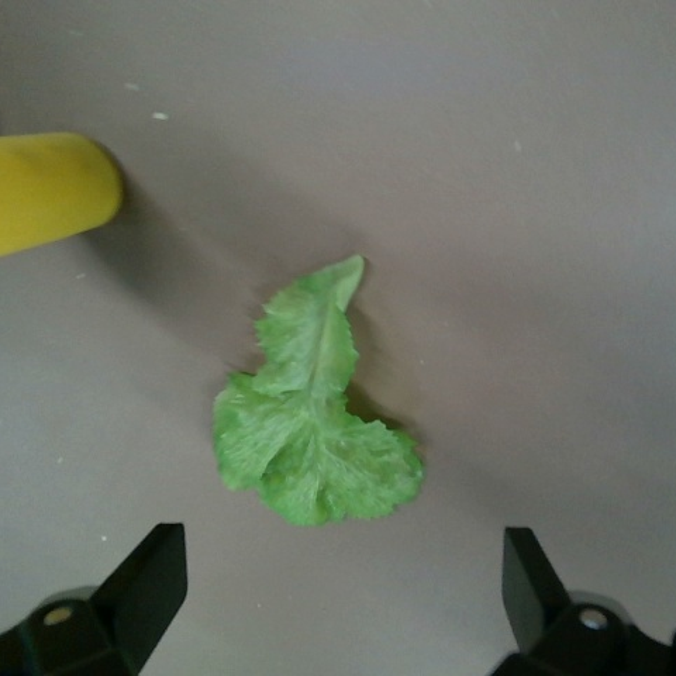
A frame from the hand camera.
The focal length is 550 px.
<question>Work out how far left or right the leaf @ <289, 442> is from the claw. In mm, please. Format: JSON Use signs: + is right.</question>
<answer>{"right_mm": -42}</answer>
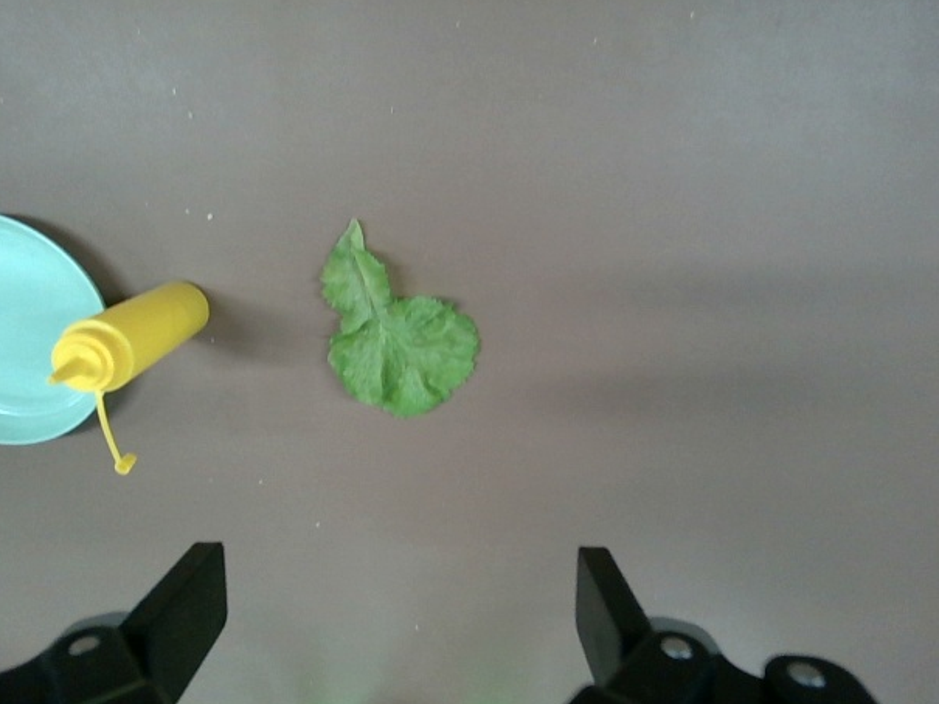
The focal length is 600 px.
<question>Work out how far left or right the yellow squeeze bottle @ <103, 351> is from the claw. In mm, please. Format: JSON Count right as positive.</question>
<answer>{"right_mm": -194}</answer>
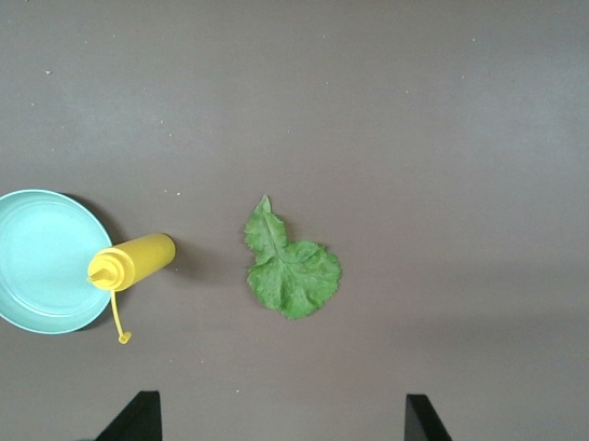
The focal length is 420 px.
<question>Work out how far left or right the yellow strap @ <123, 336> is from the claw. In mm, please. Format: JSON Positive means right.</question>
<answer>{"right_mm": -202}</answer>
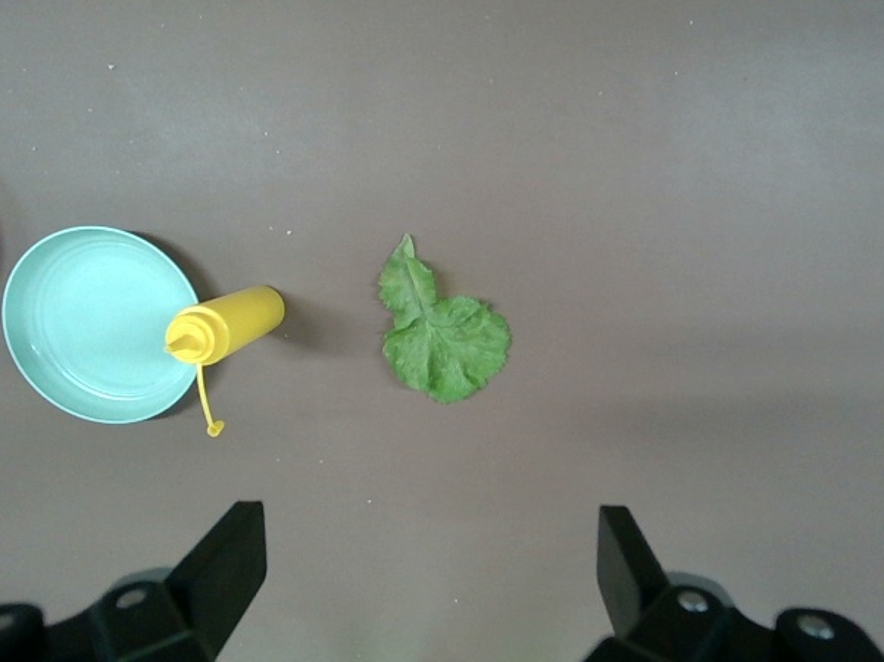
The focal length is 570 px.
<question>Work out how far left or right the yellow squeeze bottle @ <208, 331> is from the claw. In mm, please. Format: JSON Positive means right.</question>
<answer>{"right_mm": -186}</answer>
